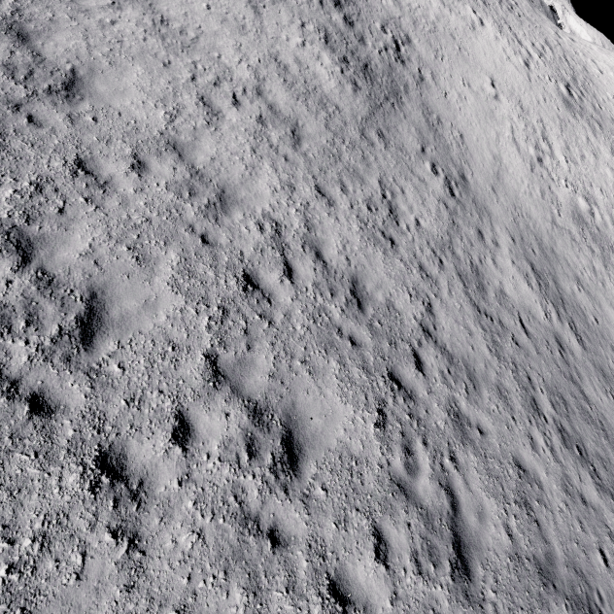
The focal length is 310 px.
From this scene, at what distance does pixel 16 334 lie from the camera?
4.73 metres

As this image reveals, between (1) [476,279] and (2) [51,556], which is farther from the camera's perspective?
(1) [476,279]

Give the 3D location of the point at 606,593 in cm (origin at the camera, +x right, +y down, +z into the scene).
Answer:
(707, 676, 732)

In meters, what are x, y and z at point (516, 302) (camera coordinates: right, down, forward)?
(7.91, -0.16, 11.74)

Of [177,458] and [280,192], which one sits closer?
[177,458]

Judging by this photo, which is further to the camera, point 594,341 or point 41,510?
point 594,341

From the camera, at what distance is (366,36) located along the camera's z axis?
14.7 metres

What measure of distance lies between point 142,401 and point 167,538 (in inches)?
78.4

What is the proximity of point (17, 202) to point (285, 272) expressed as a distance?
516cm

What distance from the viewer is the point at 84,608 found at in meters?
3.79

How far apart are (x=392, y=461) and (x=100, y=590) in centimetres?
509

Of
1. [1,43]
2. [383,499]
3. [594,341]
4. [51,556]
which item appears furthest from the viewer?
[594,341]

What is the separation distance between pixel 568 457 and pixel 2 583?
12.4m

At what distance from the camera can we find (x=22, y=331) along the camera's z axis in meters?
4.78

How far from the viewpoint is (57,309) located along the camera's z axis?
5.11m

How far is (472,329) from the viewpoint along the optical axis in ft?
32.1

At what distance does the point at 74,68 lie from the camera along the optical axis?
7.42 metres

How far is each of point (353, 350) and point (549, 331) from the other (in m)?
9.35

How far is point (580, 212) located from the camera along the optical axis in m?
18.5

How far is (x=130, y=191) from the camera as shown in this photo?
666 centimetres

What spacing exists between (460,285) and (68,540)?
11.2 meters

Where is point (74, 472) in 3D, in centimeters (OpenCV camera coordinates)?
(-323, 230, 431)

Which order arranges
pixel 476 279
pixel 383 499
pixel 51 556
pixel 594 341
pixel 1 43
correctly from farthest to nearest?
pixel 594 341, pixel 476 279, pixel 1 43, pixel 383 499, pixel 51 556
